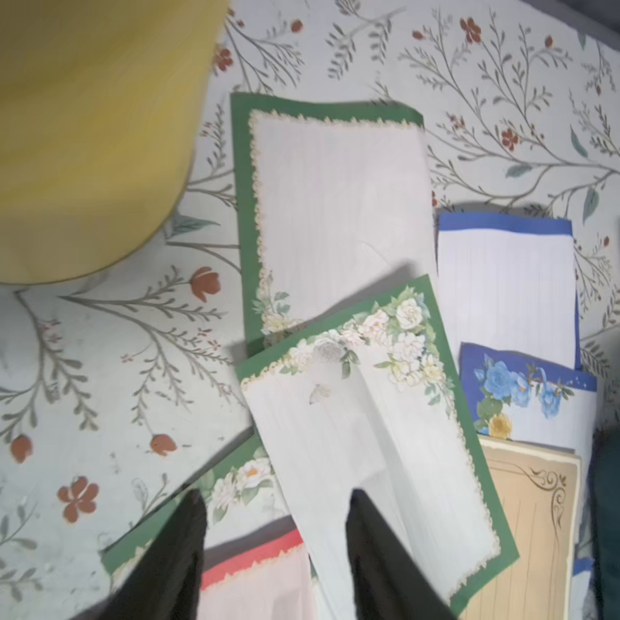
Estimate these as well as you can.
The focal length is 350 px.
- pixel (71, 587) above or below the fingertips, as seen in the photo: below
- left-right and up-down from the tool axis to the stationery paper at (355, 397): 0.045 m right / 0.040 m down
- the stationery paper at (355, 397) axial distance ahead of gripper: 0.090 m
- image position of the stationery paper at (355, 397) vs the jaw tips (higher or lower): higher
